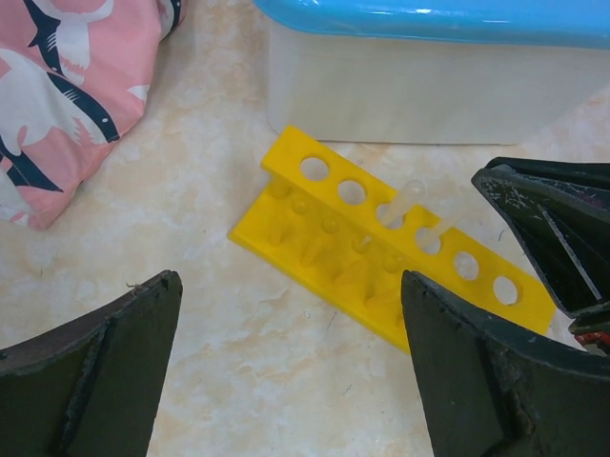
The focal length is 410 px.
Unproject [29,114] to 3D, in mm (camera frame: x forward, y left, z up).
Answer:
(315, 219, 90)

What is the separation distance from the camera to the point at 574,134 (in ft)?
1.502

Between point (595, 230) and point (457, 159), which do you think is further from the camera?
point (457, 159)

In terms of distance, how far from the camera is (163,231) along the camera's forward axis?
35.7cm

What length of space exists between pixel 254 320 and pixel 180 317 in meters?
0.061

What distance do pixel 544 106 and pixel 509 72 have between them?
0.083 m

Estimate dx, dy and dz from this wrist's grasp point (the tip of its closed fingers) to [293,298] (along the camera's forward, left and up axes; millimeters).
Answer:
(207, 5, -41)

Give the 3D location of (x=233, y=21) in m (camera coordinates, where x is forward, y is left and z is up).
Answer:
(0.439, 0.077, 0.223)

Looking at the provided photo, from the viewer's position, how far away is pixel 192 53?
1.372 feet

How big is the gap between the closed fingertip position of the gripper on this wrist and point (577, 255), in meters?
0.125

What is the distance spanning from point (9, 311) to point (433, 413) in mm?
340

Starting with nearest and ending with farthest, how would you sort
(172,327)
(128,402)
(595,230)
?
(128,402), (172,327), (595,230)

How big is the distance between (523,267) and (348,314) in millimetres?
179

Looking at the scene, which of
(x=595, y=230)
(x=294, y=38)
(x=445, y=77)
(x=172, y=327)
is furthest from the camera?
(x=445, y=77)

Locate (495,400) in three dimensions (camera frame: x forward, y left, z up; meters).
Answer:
(0.083, -0.038, -0.034)

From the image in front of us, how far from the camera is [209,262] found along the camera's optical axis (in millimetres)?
355

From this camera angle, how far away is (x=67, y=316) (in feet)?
1.063

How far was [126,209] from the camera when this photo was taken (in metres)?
0.358

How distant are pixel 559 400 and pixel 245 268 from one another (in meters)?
0.308

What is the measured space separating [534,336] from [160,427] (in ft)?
0.987

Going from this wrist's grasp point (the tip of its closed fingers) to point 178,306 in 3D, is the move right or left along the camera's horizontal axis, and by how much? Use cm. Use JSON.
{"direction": "left", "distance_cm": 4.0}

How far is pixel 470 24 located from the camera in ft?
0.777

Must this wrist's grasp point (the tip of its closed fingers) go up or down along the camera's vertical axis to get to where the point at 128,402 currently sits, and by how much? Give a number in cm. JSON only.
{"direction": "down", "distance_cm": 2.4}

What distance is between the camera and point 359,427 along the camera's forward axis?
1.089 feet

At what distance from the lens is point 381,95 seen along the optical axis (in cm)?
32.7

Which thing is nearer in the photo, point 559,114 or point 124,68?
point 124,68
